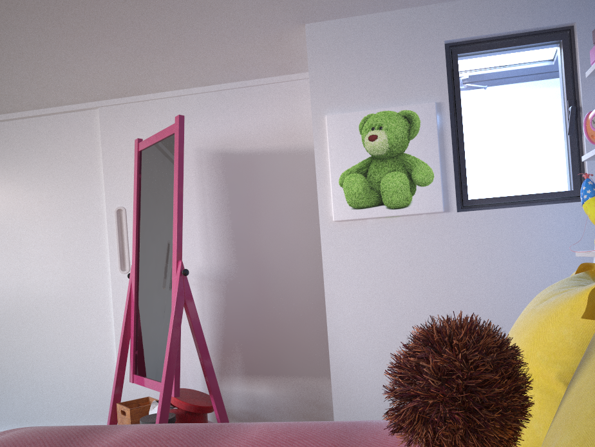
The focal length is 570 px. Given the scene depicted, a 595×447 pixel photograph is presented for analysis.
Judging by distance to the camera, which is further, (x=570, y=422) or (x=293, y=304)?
(x=293, y=304)

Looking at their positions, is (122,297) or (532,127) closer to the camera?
(532,127)

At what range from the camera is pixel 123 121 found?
3.02m

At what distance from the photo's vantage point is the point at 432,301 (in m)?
2.29

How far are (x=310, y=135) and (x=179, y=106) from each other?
70cm

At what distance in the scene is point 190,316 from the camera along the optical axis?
228 centimetres

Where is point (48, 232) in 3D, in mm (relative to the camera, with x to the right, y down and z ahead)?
(-1343, 50, 3104)

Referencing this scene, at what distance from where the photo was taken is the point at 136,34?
8.22 feet

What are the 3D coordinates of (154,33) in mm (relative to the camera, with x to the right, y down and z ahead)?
(-607, -807, 2496)

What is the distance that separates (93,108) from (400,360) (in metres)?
2.82

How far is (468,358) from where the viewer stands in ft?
1.95

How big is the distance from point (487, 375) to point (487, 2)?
6.81 feet

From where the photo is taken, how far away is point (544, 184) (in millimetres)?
2278

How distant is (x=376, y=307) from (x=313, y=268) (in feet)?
1.70

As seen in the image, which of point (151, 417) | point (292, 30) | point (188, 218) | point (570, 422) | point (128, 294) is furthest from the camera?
point (188, 218)

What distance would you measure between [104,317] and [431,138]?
1.91 meters

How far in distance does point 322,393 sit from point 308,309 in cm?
42

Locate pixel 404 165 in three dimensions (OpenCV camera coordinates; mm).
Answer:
(434, -234, 2321)

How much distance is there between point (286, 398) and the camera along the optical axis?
2.76 m

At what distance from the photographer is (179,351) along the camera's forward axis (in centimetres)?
226

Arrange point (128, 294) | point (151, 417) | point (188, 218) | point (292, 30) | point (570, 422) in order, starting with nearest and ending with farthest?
point (570, 422) < point (151, 417) < point (292, 30) < point (128, 294) < point (188, 218)

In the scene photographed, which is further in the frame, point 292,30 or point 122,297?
point 122,297

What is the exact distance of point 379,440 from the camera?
1.18 metres
